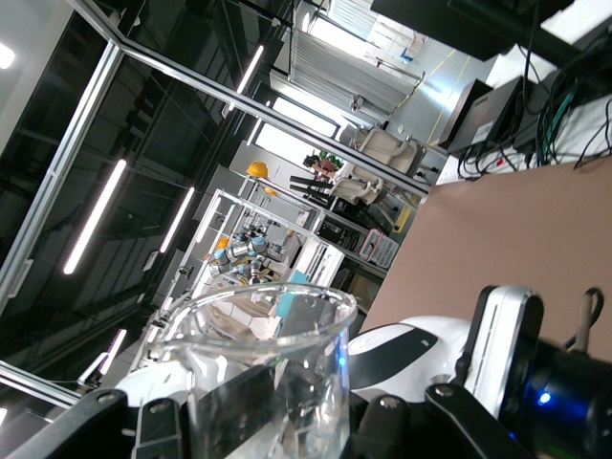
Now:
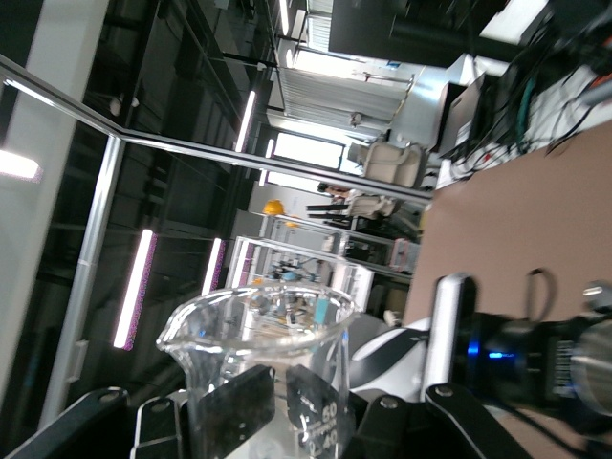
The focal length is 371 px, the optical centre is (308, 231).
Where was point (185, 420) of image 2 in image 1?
on the gripper
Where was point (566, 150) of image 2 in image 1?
[596, 169]
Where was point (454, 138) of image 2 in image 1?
[471, 136]
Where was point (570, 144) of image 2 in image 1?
[602, 164]
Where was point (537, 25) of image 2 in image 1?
[599, 34]
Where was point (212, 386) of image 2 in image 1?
moved
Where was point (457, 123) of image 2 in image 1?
[477, 122]
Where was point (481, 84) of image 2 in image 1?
[514, 86]
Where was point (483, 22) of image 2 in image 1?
[545, 15]
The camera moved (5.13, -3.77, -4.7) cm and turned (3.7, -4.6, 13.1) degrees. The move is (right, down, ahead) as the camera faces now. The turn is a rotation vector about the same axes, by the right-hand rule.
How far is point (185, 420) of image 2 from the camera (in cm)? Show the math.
In image 1: it moves with the camera, so can't triangulate
Depth ≈ 10.4 cm
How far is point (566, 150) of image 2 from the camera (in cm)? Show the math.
In image 1: (596, 169)
Lens distortion: small
Without the rotation = (596, 169) rotated by (-3.7, 4.6, -13.1) degrees = (621, 120)
Disparity in x = 621 - 566 = 55 px
Pixels from centre = 621 - 308 = 313 px
Depth = (focal length * move right - pixels from centre * move ahead) / disparity = (371 * 5.13 - 313 * (-4.7)) / 55 = (1903.23 - (-1471.1)) / 55 = 3374.33 / 55 = 61.4 cm
